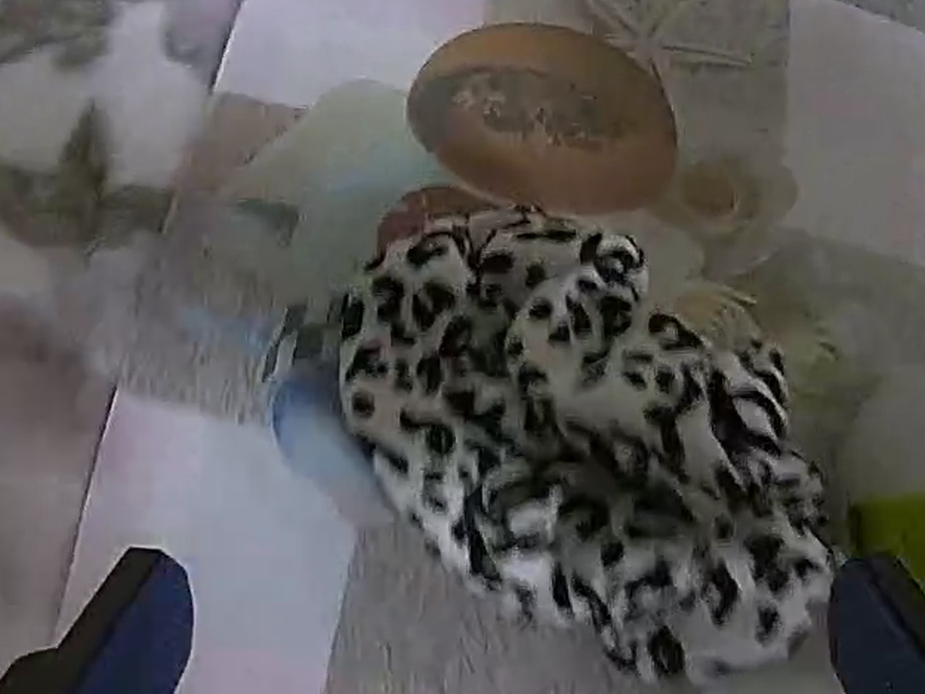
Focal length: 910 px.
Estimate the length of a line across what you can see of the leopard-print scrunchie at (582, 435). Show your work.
Real span: about 5.3 cm
Edge pixels: (478, 588), (656, 300)
Apparent span = sqrt((656 - 478)^2 + (588 - 300)^2) = 339 px
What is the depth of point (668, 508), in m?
0.127
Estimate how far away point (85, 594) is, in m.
0.144
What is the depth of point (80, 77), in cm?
16.8
